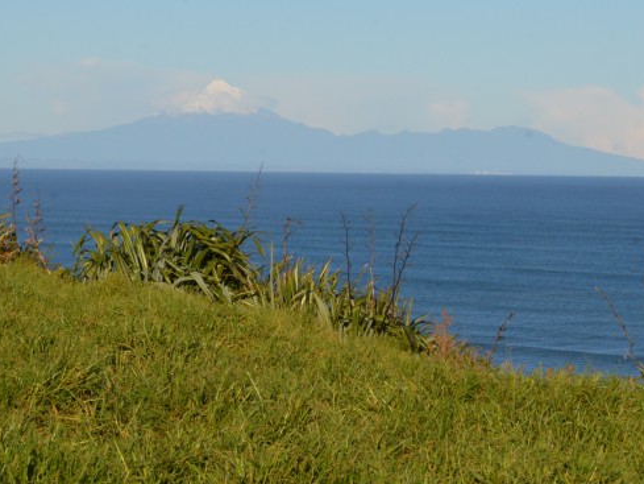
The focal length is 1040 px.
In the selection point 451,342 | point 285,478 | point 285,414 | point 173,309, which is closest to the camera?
point 285,478

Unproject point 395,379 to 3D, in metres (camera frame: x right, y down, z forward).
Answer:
(0.57, 1.06, 8.07)

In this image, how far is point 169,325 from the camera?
28.7ft

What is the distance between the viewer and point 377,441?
6.43 meters

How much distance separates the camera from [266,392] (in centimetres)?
710

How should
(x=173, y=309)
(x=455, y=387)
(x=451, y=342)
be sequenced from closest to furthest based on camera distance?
(x=455, y=387) → (x=173, y=309) → (x=451, y=342)

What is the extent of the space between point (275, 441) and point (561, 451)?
179 centimetres

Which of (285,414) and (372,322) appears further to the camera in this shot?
(372,322)

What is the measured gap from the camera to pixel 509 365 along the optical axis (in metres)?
9.03

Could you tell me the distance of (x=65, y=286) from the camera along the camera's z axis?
36.4ft

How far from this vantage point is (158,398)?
6830 millimetres

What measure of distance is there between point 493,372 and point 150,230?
588 cm

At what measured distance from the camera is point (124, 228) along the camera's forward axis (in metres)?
13.0

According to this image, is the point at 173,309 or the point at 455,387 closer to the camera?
the point at 455,387

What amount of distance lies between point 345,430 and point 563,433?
161cm

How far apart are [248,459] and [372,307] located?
21.0 ft

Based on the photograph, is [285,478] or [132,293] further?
[132,293]

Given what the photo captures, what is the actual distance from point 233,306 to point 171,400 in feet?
12.9

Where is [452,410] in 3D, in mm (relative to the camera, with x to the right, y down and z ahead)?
(909, 1175, 7252)

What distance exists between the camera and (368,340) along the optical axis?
34.1 ft

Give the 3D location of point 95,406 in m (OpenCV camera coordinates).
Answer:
(-1.43, 1.04, 6.63)

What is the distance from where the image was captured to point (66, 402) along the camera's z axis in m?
6.67

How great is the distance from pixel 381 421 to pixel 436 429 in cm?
37
